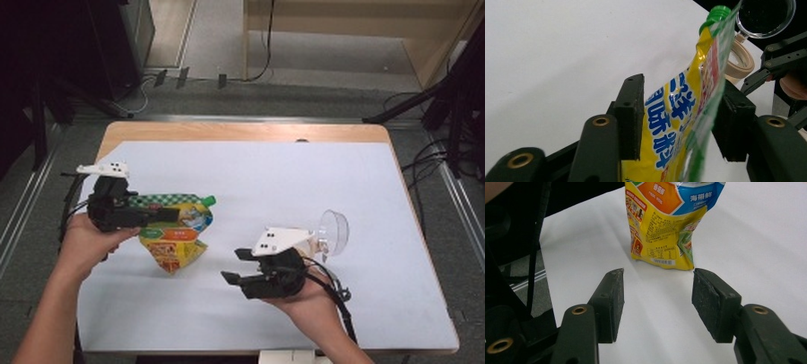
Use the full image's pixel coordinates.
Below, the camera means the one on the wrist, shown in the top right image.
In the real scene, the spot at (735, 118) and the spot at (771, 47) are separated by 0.194 metres, point to point.
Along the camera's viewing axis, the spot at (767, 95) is 0.422 metres out.
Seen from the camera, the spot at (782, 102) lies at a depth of 1.434 metres.
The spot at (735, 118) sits 0.074 metres from the camera.
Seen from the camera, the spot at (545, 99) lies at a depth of 0.237 metres.
